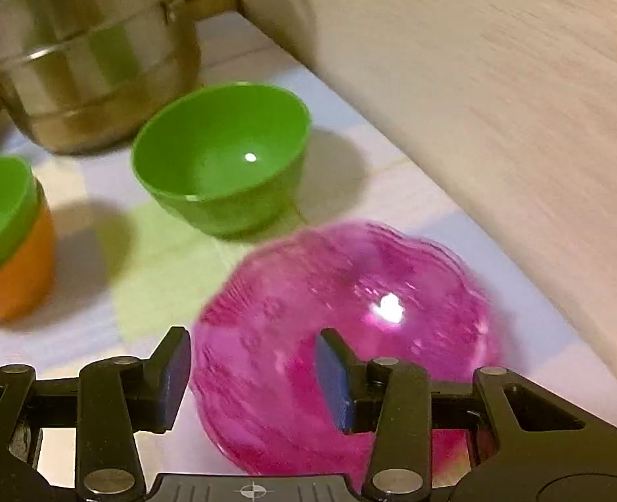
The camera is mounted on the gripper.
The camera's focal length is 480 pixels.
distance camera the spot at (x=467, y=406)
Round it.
The spot at (x=467, y=406) sits about 3 inches away.
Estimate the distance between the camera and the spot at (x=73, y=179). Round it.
Roughly 20 inches from the viewpoint.
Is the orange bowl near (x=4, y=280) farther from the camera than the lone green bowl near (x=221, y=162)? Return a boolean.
False
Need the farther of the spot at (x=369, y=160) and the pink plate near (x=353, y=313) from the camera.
the spot at (x=369, y=160)
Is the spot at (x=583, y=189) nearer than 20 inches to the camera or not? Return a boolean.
True
